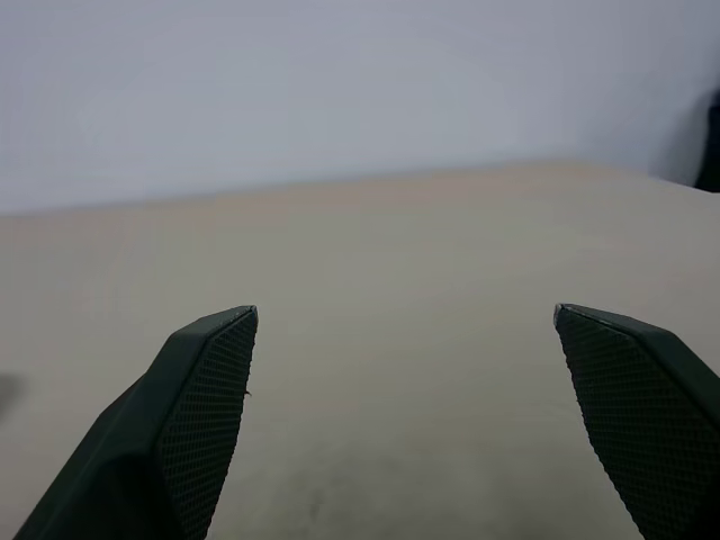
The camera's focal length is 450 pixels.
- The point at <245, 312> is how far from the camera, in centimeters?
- 10.0 centimeters.
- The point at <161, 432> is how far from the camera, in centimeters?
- 6.0 centimeters.
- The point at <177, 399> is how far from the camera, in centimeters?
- 6.4 centimeters.
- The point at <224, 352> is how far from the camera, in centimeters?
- 8.3 centimeters.
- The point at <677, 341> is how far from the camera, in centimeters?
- 7.4 centimeters.
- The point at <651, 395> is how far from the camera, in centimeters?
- 7.1 centimeters.
